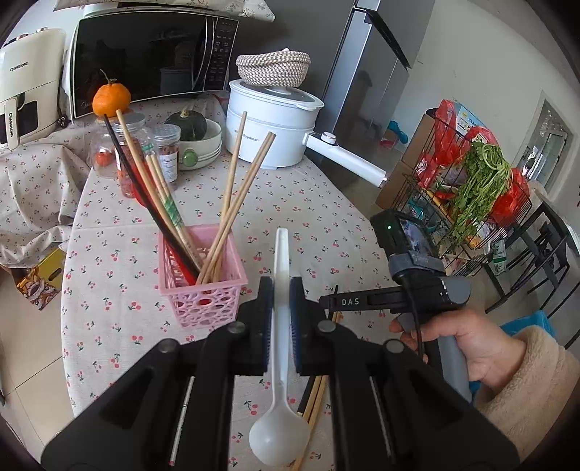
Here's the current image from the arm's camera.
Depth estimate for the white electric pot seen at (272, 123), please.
43.3 centimeters
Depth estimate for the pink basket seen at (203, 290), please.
16.9 centimeters
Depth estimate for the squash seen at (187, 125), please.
39.6 centimeters
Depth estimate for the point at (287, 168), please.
55.1 centimeters
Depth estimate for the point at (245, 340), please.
7.7 centimeters
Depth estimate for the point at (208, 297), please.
18.9 centimeters
